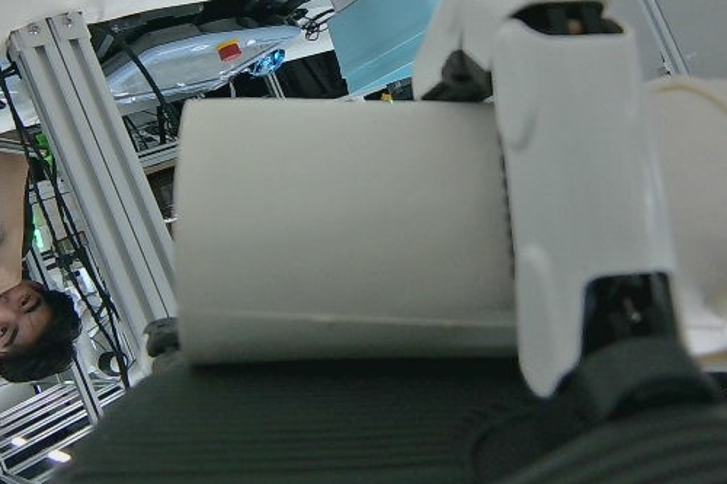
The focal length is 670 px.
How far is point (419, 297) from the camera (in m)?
0.10
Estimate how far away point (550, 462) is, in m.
0.07
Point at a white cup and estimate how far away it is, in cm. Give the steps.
Position in the image: (330, 244)
Opposite edges: (338, 101), (346, 357)
Apparent size = √((346 − 338)² + (357 − 101)²) = 256 px
Real size ≈ 4.1 cm
Distance = focal length × real size / apparent size = 670 × 4.1 / 256 = 10.7 cm
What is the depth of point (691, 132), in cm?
11.5
